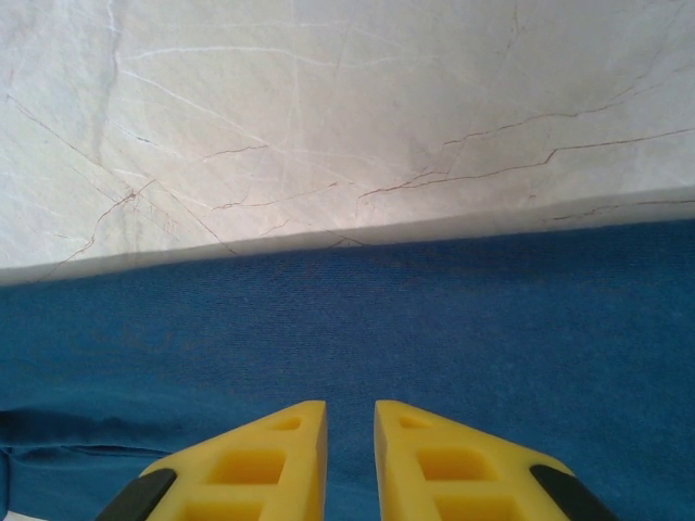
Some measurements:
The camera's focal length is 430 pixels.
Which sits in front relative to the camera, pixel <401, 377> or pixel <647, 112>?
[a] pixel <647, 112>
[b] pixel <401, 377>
[a] pixel <647, 112>
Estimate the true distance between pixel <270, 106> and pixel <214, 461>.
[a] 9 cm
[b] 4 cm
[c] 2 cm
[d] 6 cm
[a] 9 cm
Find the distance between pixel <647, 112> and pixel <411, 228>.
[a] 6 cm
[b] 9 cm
[a] 6 cm
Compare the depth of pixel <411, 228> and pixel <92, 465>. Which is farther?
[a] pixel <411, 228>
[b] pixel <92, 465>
[b] pixel <92, 465>
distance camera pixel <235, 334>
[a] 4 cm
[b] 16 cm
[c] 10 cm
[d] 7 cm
[b] 16 cm
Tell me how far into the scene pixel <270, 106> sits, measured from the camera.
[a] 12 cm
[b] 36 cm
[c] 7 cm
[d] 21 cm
[a] 12 cm
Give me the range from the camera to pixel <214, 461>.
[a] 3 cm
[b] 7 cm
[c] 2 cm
[b] 7 cm
